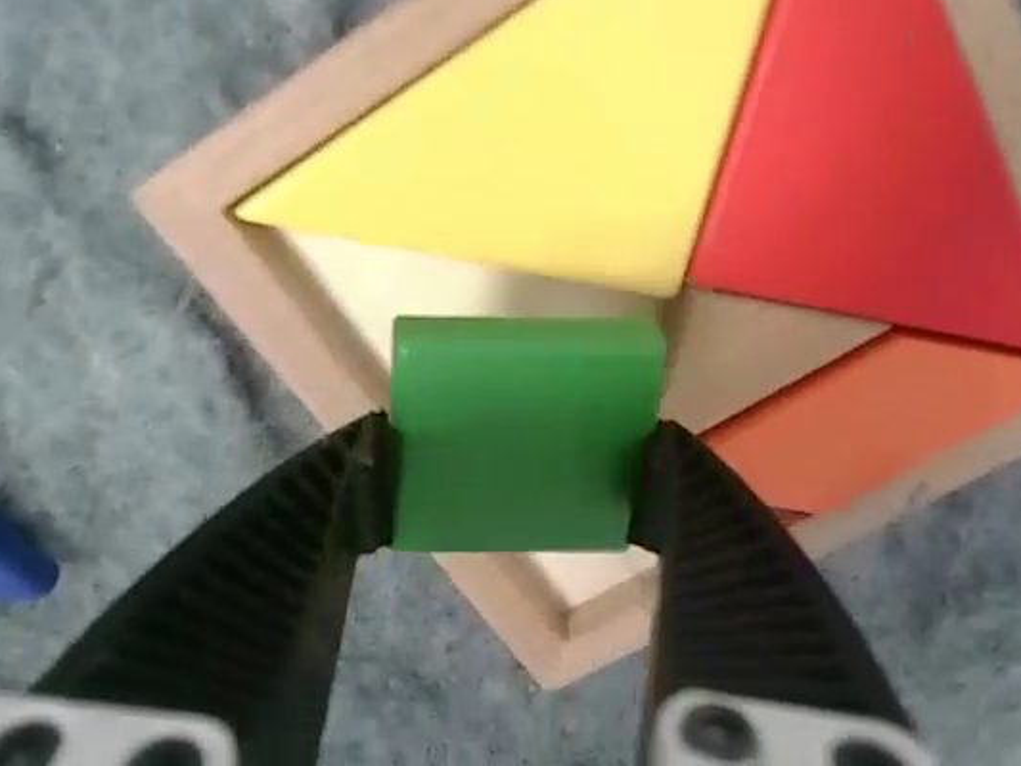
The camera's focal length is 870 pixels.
Moving the yellow triangle at column 556, row 152 over to the red triangle at column 862, row 202 requires a horizontal shift in the frame to the right.
For the red triangle at column 862, row 202 to get to the square wooden tray at column 569, row 613, it must be dragged across the image to the left.
Pushing the green square to the square wooden tray at column 569, row 613 moves it, in depth from the camera, farther
If the robot picked up the red triangle at column 862, row 202, it would carry it to the green square by moving it to the left in the frame.
Vertical direction of the square wooden tray at column 569, row 613 from the red triangle at column 862, row 202 in the frame: down
